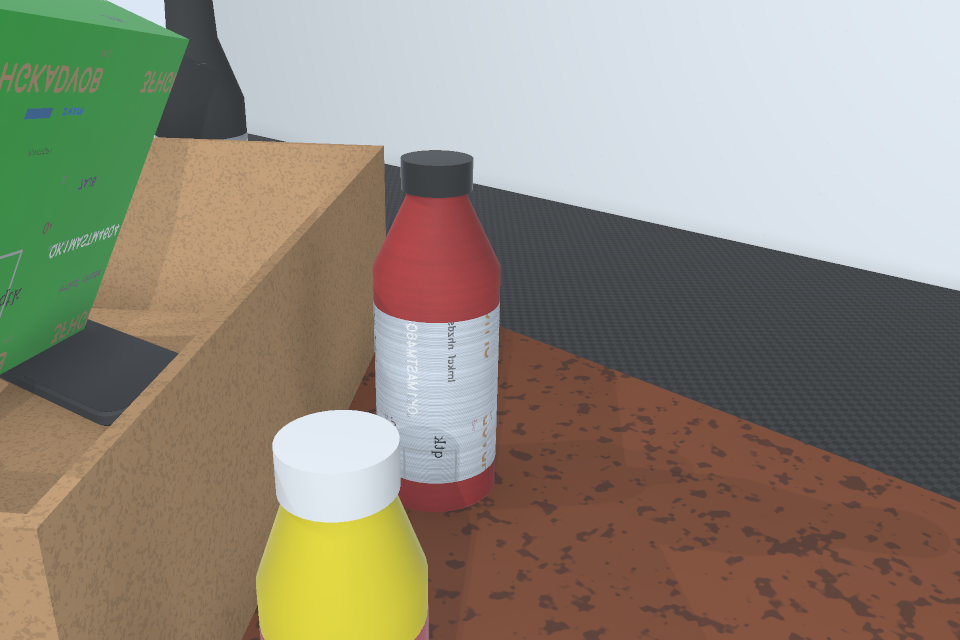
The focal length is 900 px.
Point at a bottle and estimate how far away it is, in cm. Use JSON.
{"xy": [438, 335], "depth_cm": 36.9}
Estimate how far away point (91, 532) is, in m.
0.21
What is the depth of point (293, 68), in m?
5.04
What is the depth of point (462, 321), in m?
0.37
